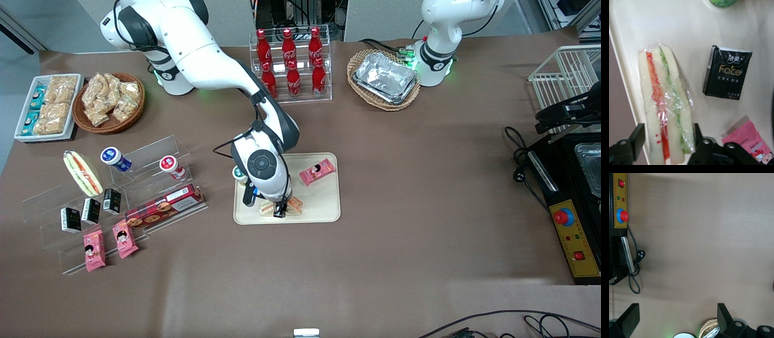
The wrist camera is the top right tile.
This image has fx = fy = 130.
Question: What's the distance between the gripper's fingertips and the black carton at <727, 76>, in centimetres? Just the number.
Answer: 10.1

